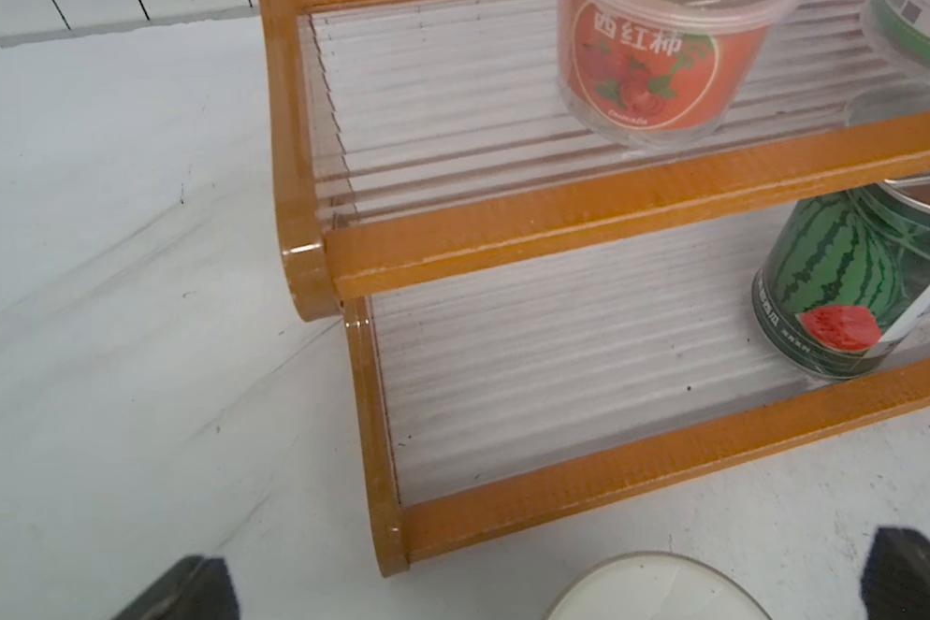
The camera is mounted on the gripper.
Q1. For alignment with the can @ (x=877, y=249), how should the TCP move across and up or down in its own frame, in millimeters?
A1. right: 143 / down: 34

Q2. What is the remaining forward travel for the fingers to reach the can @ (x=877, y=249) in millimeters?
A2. 153

